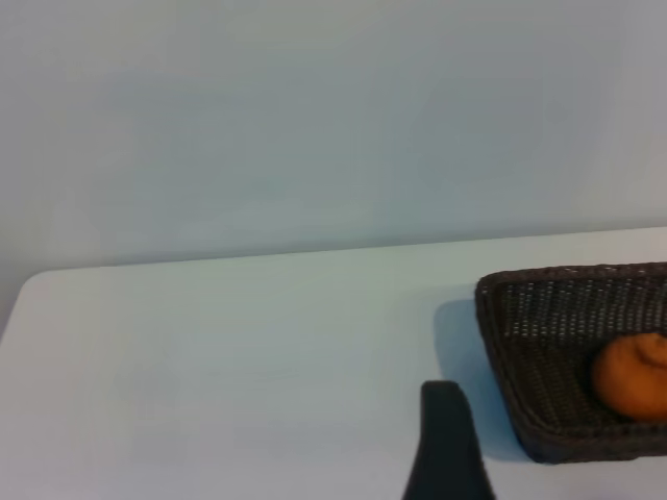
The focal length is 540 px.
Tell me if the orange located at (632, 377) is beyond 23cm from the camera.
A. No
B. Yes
B. Yes
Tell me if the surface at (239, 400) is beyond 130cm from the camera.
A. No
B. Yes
A. No
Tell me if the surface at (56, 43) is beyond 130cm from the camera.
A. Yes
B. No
B. No
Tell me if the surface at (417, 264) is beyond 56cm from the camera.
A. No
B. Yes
B. Yes
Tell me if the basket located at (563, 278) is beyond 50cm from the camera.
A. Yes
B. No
A. Yes
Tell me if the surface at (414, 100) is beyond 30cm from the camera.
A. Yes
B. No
A. Yes
